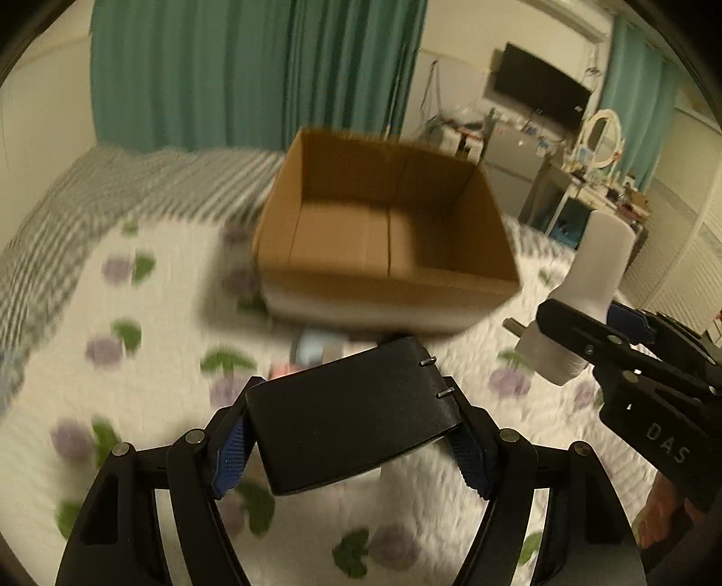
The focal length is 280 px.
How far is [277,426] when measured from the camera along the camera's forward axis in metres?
0.087

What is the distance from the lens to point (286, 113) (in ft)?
5.589

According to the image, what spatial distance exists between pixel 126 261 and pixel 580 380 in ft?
1.836

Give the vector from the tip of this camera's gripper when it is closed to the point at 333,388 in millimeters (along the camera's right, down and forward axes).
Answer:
(-6, -6, -34)

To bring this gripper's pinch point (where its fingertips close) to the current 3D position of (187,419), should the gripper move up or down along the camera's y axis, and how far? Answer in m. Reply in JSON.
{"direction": "down", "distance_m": 0.055}

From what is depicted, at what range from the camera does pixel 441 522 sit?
0.572 feet

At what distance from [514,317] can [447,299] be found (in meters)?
0.170

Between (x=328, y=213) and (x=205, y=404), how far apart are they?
263 mm

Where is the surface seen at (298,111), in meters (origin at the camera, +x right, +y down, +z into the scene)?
(-0.400, -1.517, 1.714)

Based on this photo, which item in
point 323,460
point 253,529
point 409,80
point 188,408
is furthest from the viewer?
point 409,80

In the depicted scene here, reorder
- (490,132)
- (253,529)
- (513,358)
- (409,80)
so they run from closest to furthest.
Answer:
1. (253,529)
2. (513,358)
3. (490,132)
4. (409,80)

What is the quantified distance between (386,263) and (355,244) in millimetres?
43

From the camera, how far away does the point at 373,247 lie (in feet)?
1.071

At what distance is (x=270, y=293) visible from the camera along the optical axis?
0.209m

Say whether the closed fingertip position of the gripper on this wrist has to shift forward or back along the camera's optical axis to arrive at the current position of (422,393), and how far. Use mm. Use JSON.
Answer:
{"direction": "back", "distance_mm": 36}

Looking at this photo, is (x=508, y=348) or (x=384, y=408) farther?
(x=508, y=348)

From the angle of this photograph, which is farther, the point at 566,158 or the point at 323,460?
the point at 566,158

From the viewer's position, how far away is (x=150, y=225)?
0.925ft

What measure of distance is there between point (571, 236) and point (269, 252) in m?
2.201

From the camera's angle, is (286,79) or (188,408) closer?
(188,408)

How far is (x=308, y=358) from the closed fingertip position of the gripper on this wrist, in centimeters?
12.2

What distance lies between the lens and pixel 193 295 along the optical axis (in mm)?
258

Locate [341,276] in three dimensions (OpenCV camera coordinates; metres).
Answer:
(-0.006, -0.021, 0.185)

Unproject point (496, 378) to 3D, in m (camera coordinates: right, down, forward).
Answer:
(0.153, 0.073, 0.256)

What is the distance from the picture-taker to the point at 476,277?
0.911 feet

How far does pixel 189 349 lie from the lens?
0.225 meters

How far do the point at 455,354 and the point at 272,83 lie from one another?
6.731 ft
